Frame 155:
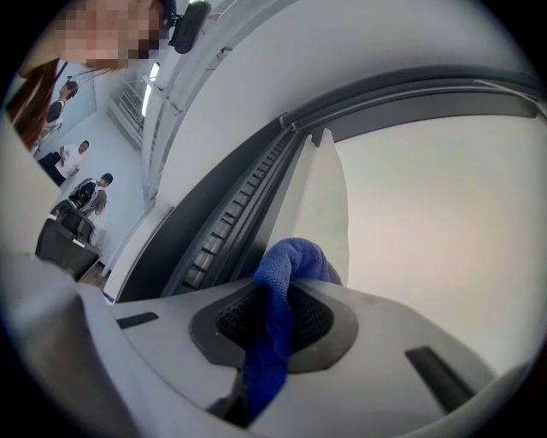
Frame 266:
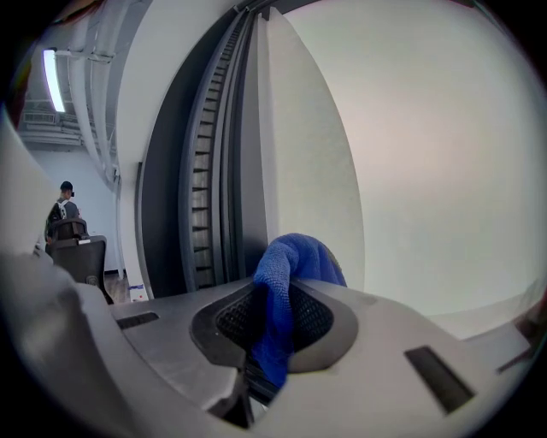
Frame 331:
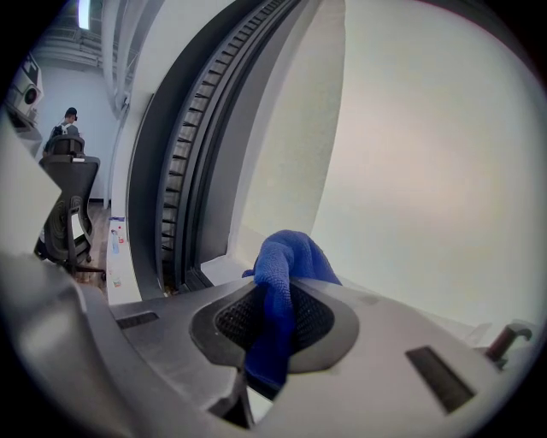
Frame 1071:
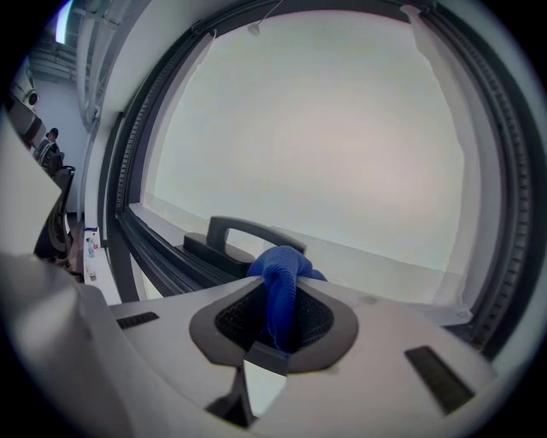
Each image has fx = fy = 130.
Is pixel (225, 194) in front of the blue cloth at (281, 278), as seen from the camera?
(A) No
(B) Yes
(A) No
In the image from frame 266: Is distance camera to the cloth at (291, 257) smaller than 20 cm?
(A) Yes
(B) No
(A) Yes
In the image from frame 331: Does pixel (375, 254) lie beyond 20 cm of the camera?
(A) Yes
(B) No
(B) No
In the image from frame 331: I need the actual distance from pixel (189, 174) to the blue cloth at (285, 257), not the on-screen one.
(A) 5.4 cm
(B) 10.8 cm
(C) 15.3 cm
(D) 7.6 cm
(B) 10.8 cm
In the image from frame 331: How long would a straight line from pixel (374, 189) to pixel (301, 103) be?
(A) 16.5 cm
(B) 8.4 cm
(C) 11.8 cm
(C) 11.8 cm
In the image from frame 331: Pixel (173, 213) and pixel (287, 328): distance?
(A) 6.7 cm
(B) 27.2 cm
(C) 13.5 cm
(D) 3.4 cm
(C) 13.5 cm
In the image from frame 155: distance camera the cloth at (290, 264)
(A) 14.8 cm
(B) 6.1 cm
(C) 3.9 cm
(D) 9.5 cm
(D) 9.5 cm
